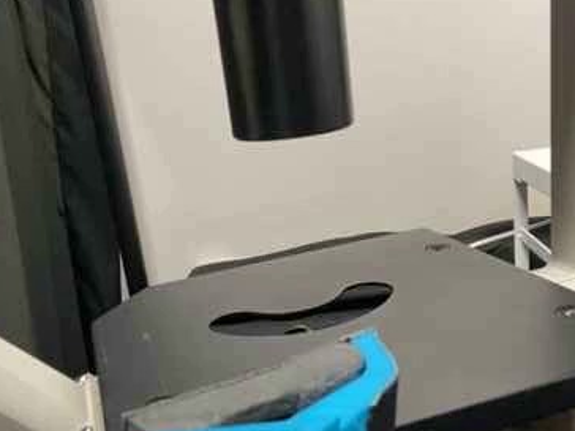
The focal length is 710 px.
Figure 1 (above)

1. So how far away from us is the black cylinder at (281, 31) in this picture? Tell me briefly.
The camera is 232mm from the black cylinder at (281, 31).
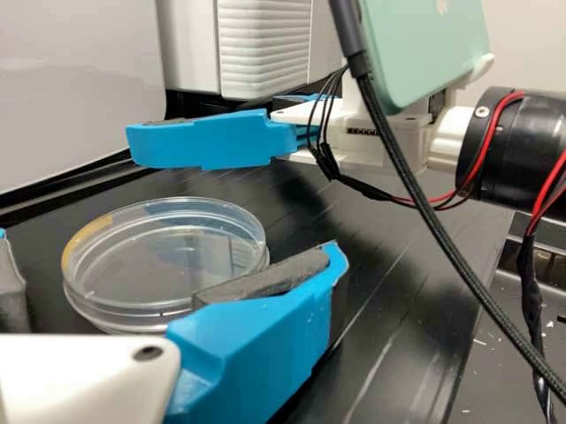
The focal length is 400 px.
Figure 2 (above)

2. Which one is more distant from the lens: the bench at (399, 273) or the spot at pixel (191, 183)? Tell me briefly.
That's the spot at pixel (191, 183).
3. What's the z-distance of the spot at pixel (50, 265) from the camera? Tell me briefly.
It's roughly 192mm from the lens.
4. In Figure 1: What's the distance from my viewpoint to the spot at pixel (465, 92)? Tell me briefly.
The spot at pixel (465, 92) sits about 906mm away.
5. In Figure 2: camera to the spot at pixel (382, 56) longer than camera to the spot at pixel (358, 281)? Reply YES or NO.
NO
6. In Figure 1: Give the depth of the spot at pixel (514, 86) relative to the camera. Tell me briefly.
The camera is 905mm from the spot at pixel (514, 86).
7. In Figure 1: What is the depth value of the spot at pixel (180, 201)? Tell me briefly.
About 944mm from the camera.
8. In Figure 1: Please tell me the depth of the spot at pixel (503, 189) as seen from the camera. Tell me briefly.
935mm.
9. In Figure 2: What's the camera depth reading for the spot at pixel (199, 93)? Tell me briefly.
Maybe 382mm.
